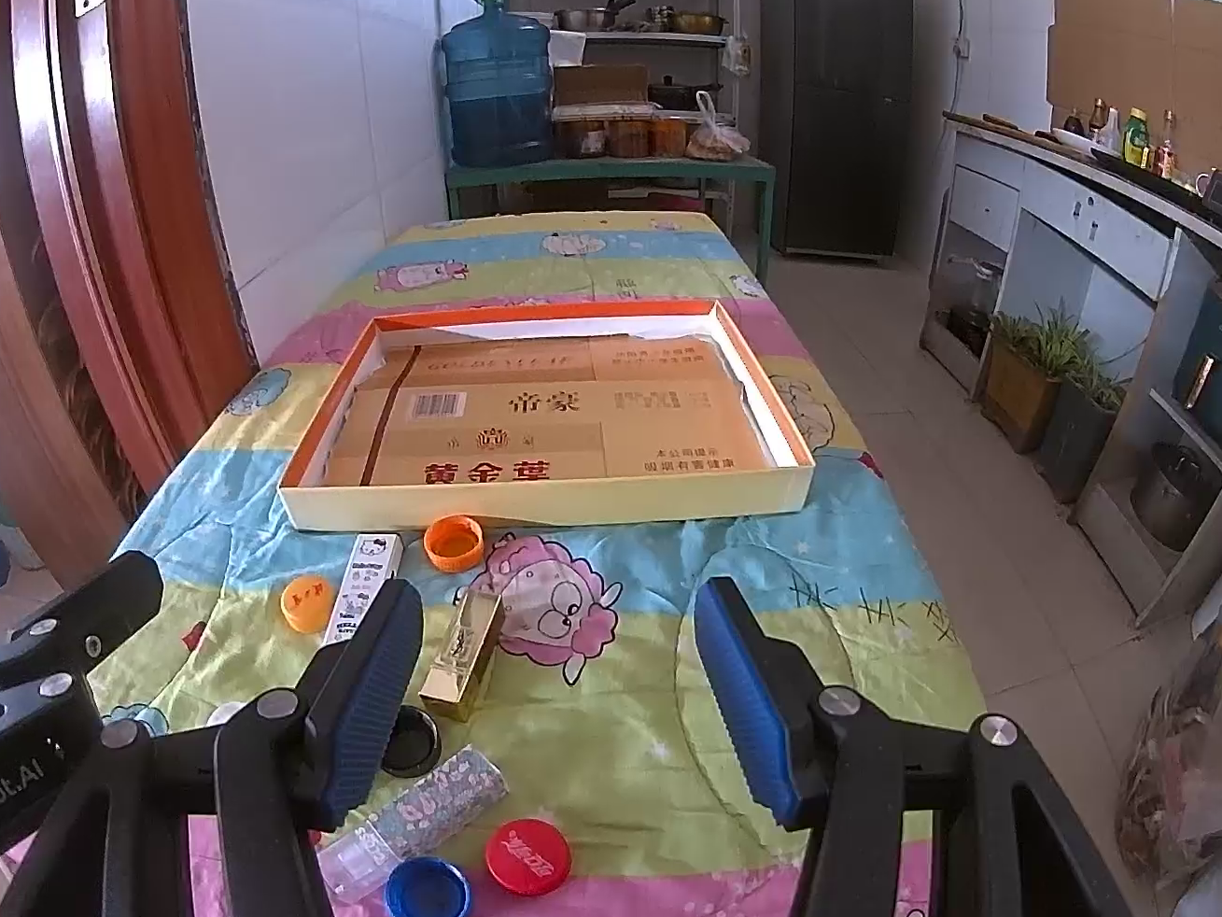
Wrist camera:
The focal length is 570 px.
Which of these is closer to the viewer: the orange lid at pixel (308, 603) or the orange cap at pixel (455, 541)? The orange lid, it seems.
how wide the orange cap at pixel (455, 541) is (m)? I'd put it at 0.032 meters.
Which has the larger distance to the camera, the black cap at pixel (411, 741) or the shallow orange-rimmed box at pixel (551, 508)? The shallow orange-rimmed box is farther.
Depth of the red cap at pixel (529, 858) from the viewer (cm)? Approximately 15.8 centimeters.
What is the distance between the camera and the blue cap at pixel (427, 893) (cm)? Looks like 15.3 centimeters.
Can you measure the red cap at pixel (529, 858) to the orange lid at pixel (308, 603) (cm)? approx 16.2 centimeters
